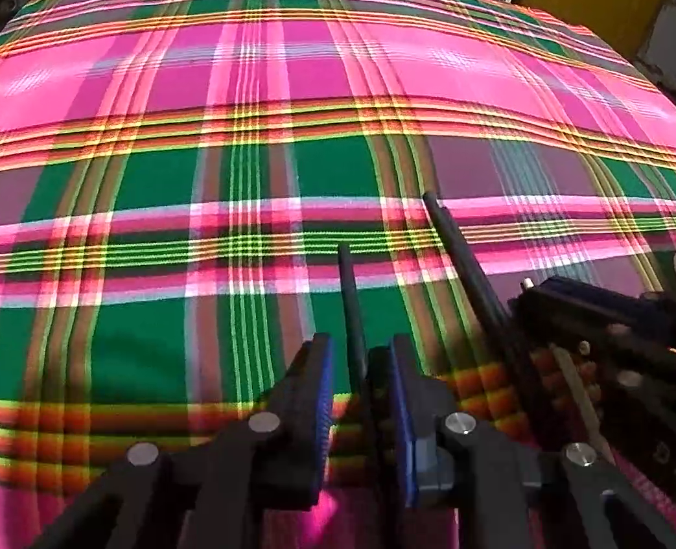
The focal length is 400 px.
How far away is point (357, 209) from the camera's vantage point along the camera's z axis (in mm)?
158

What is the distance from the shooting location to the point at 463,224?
0.536ft

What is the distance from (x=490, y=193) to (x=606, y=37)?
71.95 inches

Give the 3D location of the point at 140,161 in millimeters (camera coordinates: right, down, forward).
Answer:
(-88, -48, 156)

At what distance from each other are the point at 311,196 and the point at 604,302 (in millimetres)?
119

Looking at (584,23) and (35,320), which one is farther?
(584,23)

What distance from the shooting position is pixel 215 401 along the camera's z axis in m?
0.11

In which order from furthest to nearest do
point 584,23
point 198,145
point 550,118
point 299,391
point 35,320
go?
point 584,23 > point 550,118 > point 198,145 > point 35,320 > point 299,391

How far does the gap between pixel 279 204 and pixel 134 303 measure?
0.220 feet

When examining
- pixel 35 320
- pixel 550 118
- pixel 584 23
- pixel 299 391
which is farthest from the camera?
pixel 584 23

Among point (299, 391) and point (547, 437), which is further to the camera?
point (547, 437)

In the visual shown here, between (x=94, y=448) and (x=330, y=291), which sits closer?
(x=94, y=448)

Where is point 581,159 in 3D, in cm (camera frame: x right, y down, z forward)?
(14.9, -6.8, 20.5)

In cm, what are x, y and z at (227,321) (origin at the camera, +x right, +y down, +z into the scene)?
(-3.6, 1.6, 12.7)

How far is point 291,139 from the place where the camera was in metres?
0.17

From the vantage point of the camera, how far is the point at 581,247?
0.17 meters

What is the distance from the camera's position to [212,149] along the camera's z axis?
0.17 meters

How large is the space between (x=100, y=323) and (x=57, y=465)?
5.2 cm

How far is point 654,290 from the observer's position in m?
0.16

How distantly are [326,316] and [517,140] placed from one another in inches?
5.92

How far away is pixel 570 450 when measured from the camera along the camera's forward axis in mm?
67

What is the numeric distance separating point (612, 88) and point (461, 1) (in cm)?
18.8

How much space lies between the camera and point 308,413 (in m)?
0.08
